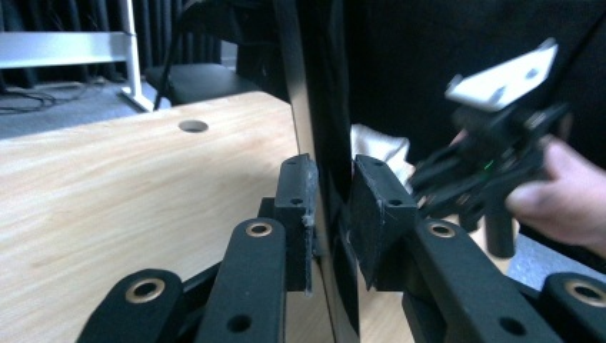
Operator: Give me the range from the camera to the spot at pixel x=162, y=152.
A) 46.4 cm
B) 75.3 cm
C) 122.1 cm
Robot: A
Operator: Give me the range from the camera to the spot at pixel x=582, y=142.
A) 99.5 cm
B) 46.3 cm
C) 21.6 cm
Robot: A
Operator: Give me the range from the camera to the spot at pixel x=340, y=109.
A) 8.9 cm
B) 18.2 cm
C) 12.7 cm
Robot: A
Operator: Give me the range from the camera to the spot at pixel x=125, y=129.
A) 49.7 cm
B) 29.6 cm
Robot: A
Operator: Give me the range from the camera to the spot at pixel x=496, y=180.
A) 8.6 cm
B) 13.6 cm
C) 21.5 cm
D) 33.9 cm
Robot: C
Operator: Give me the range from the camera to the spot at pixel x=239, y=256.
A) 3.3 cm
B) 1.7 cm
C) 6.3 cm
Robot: C
